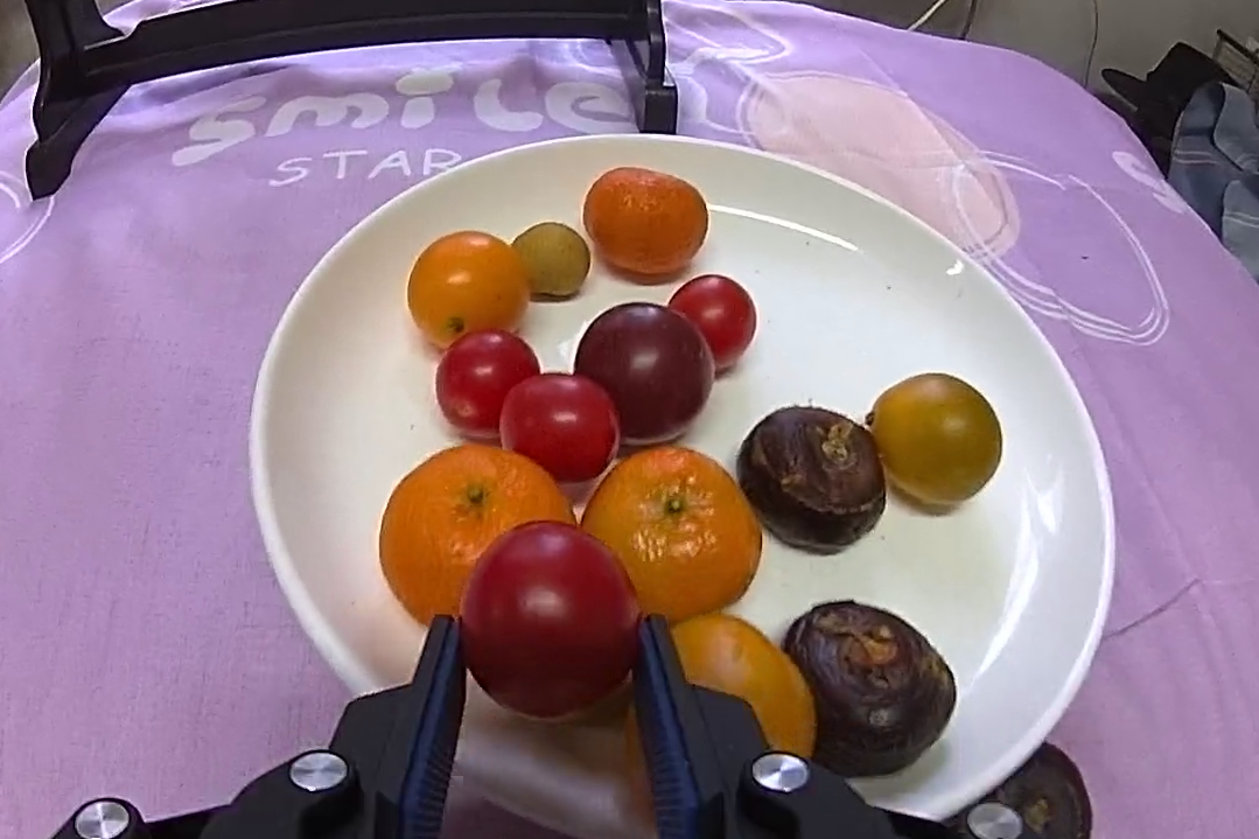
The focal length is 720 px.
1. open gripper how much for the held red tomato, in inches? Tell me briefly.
Just about 1.1 inches.
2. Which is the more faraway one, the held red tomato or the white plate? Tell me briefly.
The white plate is the more distant one.
